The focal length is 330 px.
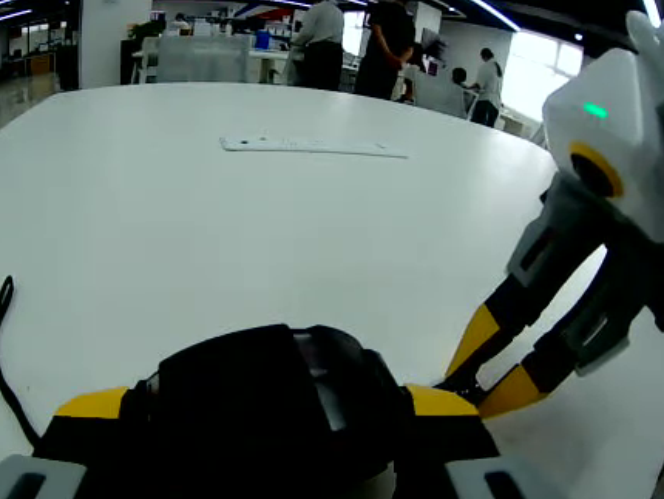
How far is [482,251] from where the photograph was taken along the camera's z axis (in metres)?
0.319

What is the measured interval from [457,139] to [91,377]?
915mm

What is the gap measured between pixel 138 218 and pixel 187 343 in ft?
0.445

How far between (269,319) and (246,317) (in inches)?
0.54

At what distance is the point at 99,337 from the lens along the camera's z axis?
0.140m

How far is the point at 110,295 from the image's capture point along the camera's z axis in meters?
0.165

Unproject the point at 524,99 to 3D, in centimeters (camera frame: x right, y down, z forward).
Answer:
(373.6, -271.5, 488.2)

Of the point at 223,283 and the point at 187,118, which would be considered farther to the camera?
the point at 187,118

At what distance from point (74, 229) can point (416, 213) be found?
1.091 feet

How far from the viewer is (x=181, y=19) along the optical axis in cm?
463.7

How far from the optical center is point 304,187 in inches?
13.38

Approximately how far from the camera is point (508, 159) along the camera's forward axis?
31.89 inches

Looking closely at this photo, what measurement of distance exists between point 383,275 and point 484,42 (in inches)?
287.76

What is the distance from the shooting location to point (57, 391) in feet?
0.349

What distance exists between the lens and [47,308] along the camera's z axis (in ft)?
0.457

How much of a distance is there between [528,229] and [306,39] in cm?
297.8

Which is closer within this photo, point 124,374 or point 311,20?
point 124,374

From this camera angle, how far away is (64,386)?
0.360 ft

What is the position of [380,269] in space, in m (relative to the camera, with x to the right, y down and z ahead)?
(0.038, 0.016, 0.252)

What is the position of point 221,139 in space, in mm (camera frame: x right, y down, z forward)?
(-150, -153, 415)

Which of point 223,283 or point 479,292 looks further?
point 479,292

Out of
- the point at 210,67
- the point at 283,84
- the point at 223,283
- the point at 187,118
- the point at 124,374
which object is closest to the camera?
the point at 124,374

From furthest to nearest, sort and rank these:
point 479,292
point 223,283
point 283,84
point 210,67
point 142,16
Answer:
point 142,16, point 283,84, point 210,67, point 479,292, point 223,283
